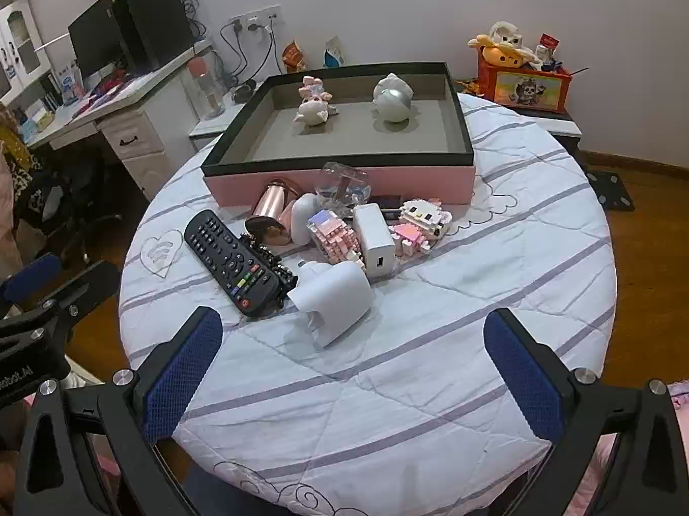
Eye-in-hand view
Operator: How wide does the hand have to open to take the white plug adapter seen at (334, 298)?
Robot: around 5.3 cm
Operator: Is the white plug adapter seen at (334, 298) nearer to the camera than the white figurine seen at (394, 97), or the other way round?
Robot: the white plug adapter
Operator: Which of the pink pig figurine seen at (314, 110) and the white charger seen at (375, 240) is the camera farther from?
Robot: the pink pig figurine
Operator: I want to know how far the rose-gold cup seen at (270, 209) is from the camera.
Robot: around 28.3 cm
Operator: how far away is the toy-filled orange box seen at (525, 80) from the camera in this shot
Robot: around 87.1 cm
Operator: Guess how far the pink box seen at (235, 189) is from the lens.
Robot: around 32.5 cm
